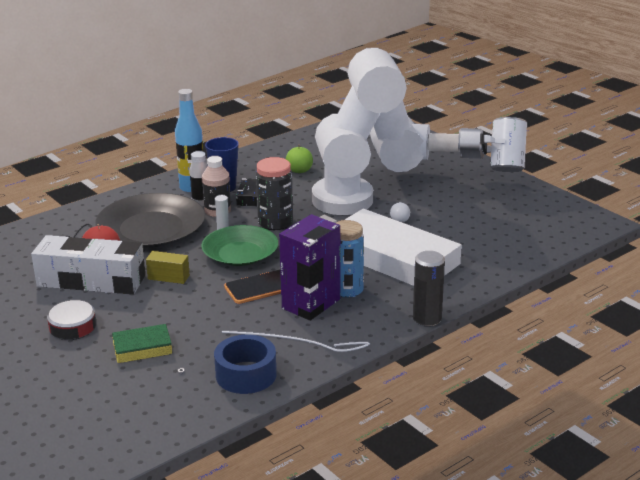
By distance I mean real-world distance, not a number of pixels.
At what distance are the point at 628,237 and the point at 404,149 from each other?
51.3cm

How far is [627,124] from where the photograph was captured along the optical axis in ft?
16.045

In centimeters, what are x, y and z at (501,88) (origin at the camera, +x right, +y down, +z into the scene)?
(90.0, -75.1, 529.0)

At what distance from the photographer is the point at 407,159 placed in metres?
2.367

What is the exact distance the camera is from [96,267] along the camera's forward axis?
2.024 metres

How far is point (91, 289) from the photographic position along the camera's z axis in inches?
80.78

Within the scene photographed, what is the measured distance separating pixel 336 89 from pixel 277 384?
3.650m

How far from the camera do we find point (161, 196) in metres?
2.350

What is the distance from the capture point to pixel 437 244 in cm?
210.4

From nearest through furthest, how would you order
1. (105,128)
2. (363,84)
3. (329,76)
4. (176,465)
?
1. (176,465)
2. (363,84)
3. (105,128)
4. (329,76)

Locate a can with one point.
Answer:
(512, 146)

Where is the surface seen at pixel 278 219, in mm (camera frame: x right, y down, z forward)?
(-87, -43, 2236)

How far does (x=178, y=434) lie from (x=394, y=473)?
1.315 m

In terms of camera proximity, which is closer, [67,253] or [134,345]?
[134,345]

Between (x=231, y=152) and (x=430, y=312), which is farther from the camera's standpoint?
(x=231, y=152)

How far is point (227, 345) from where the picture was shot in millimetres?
1813

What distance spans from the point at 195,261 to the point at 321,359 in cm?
42.1

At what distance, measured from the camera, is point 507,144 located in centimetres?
231.6
